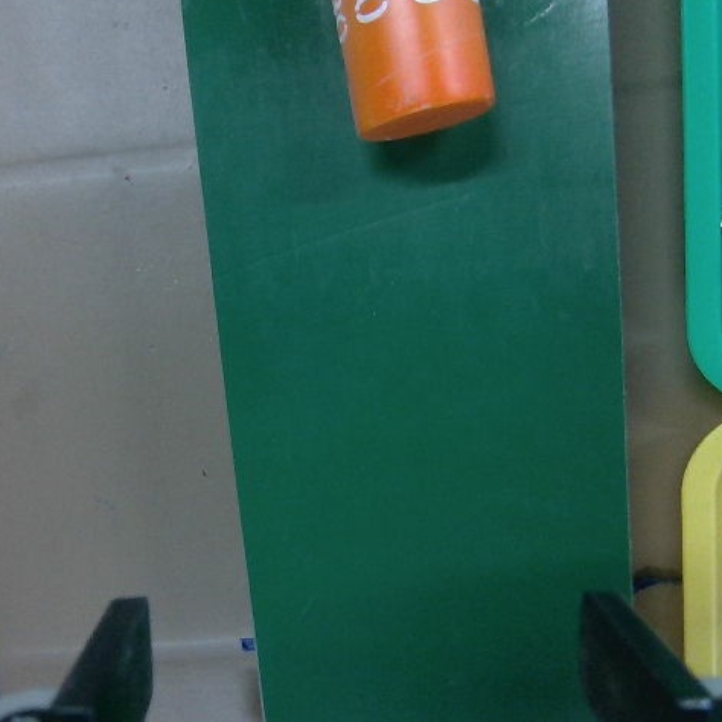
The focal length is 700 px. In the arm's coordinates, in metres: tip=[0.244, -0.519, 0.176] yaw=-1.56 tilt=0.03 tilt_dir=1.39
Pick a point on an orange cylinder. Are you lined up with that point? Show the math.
Orange cylinder: pixel (416, 52)
Spot straight below the gripper: (351, 484)
Error right in the image ≈ 0.020 m
Error up in the image ≈ 0.146 m
Image right, in the arm's axes = (cos(yaw), sin(yaw)) = (cos(-1.56), sin(-1.56)) = (0.011, -1.000)
Image up, in the arm's axes = (-sin(yaw), cos(yaw)) = (1.000, 0.011)
Move = error right × image right + error up × image up = 0.020 × (0.011, -1.000) + 0.146 × (1.000, 0.011) = (0.146, -0.018) m
New position = tip + move = (0.244, -0.519) + (0.146, -0.018) = (0.390, -0.537) m
Distance to move = √(0.146² + (-0.018)²) = 0.147 m
Lined up (within 0.02 m)? 0.147 ≥ 0.02, so no
